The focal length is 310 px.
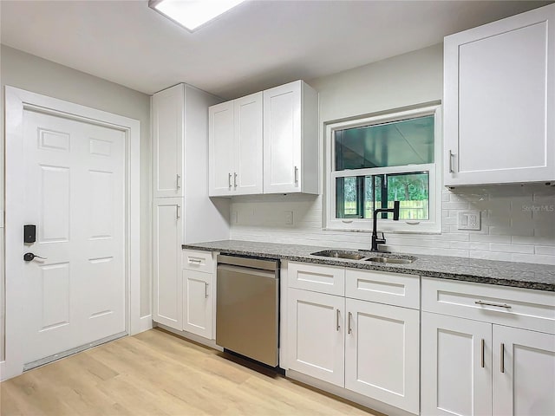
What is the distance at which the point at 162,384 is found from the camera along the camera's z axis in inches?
87.8

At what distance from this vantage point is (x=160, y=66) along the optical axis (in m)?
2.64

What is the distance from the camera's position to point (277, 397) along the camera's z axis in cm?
208

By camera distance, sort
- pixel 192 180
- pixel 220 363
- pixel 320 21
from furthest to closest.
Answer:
pixel 192 180
pixel 220 363
pixel 320 21

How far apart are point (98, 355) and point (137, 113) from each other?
233 cm

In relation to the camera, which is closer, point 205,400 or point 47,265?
point 205,400

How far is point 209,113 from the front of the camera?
10.5 feet

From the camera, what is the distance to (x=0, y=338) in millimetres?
2254

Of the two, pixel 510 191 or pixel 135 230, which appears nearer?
pixel 510 191

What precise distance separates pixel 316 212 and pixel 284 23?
156cm

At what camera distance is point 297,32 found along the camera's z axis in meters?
2.13

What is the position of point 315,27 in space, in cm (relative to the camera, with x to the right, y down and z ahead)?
(25, -122, 207)

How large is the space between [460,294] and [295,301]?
106 centimetres

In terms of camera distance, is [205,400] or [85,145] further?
[85,145]

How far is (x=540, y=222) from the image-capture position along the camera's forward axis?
6.31 feet

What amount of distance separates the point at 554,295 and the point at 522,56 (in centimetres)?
128

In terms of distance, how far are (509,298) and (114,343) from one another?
3125 millimetres

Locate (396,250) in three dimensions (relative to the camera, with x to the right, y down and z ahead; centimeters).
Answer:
(95, 33, 244)

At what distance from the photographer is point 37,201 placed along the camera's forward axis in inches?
98.7

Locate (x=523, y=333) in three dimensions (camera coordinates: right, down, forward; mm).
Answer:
(1183, 603, 1480)

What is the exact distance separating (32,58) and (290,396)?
321 cm

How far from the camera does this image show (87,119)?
9.12 feet

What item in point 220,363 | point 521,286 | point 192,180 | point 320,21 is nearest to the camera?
point 521,286
